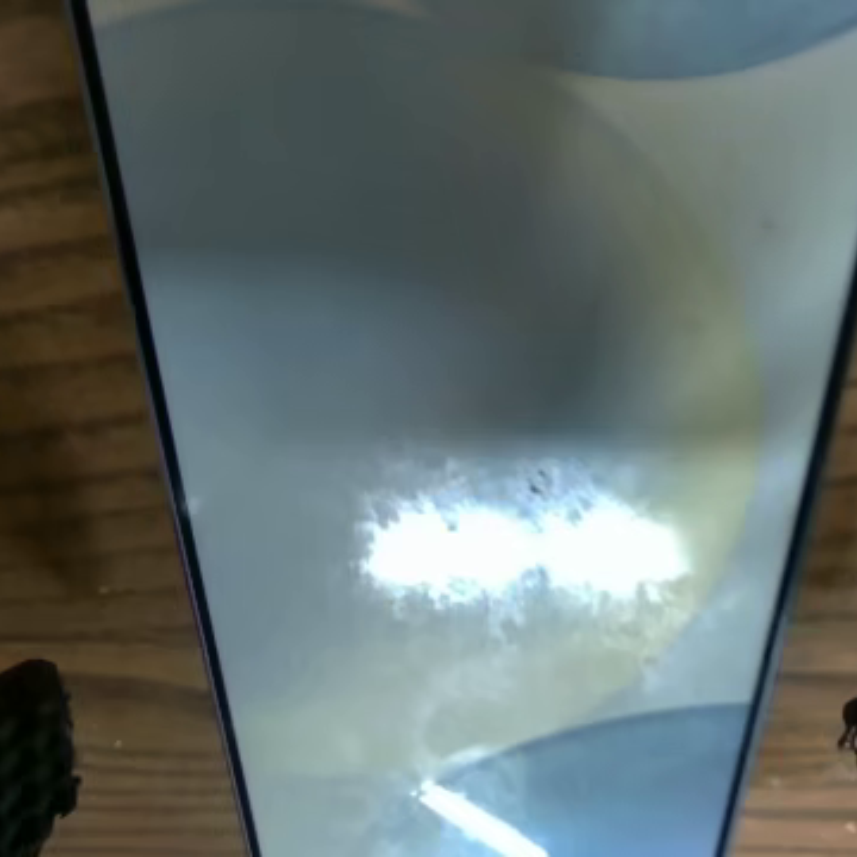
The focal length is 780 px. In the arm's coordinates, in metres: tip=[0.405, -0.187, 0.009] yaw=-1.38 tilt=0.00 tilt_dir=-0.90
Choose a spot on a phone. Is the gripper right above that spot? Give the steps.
Phone: at (496, 215)
Spot straight below the gripper: (434, 663)
Error right in the picture ≈ 0.006 m
Error up in the picture ≈ 0.058 m
Picture right, in the arm's axes = (cos(yaw), sin(yaw)) = (cos(-1.38), sin(-1.38)) = (0.190, -0.982)
Picture up, in the arm's axes = (-sin(yaw), cos(yaw)) = (0.982, 0.190)
Move = error right × picture right + error up × picture up = 0.006 × (0.190, -0.982) + 0.058 × (0.982, 0.190) = (0.058, 0.005) m
Target = tip + move = (0.405, -0.187) + (0.058, 0.005) = (0.463, -0.182) m
Distance to move = √(0.058² + 0.005²) = 0.058 m
Lined up (within 0.02 m)? 0.058 ≥ 0.02, so no
